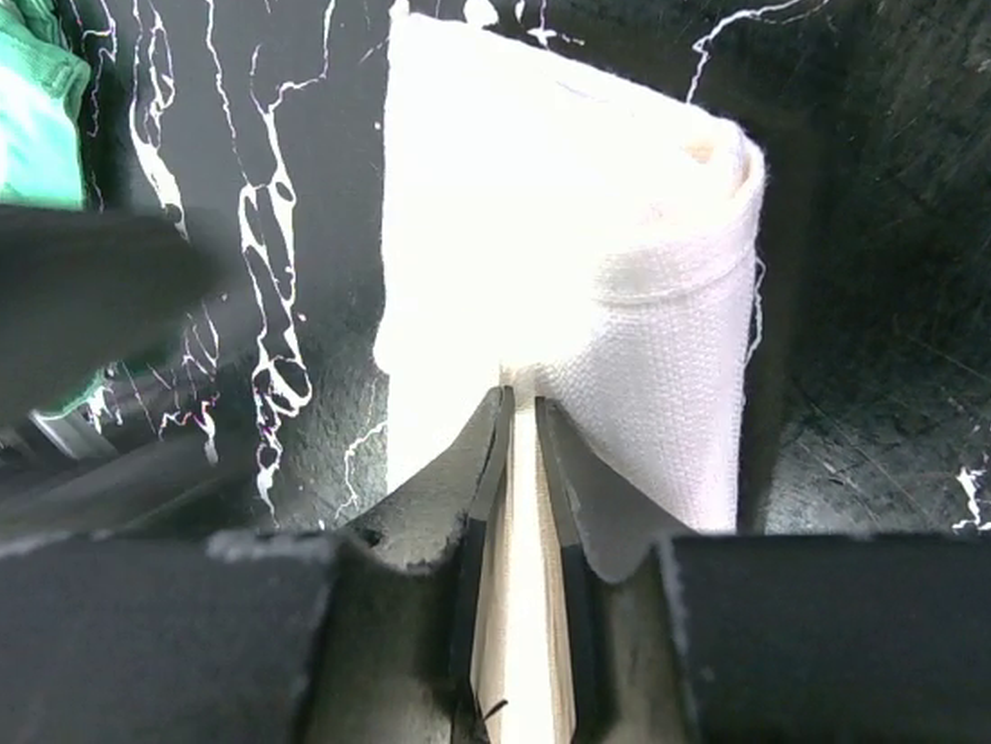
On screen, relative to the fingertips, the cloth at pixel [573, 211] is higher.
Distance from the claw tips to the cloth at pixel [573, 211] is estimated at 5.4 centimetres.
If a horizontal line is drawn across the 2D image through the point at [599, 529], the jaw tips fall above it.
